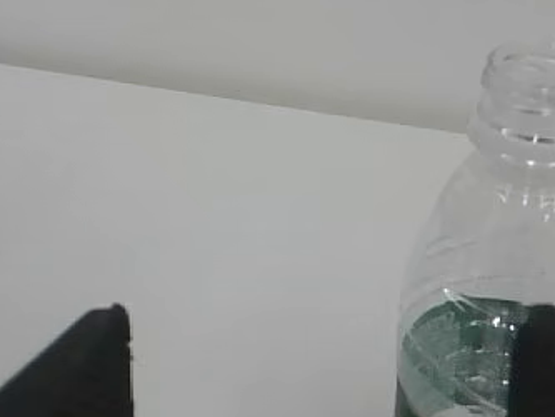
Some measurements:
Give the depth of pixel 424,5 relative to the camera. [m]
about 0.50 metres
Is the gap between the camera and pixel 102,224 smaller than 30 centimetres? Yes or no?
no
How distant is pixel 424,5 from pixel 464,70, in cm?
about 5 centimetres
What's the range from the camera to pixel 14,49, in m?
about 0.64 metres
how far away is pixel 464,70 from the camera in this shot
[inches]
about 20 inches
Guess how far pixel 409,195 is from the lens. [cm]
about 46 centimetres
